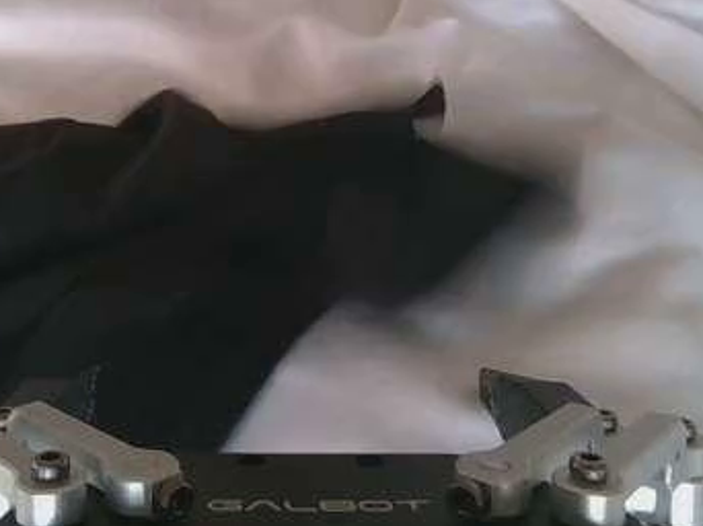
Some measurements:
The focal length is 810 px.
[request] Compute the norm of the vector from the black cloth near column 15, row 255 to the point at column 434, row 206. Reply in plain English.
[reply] The distance separating the black cloth near column 15, row 255 and the point at column 434, row 206 is roughly 15 cm.
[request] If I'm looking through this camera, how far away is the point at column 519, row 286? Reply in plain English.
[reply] Along the camera's viewing axis, the point at column 519, row 286 is 26 cm out.
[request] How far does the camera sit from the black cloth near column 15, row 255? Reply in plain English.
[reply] The camera sees the black cloth near column 15, row 255 at a depth of 27 cm.
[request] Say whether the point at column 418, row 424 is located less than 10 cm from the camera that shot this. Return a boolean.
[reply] false
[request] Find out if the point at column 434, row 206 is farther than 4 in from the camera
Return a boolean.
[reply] true
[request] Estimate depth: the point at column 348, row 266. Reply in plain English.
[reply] Relative to the camera, the point at column 348, row 266 sits at a depth of 27 cm.
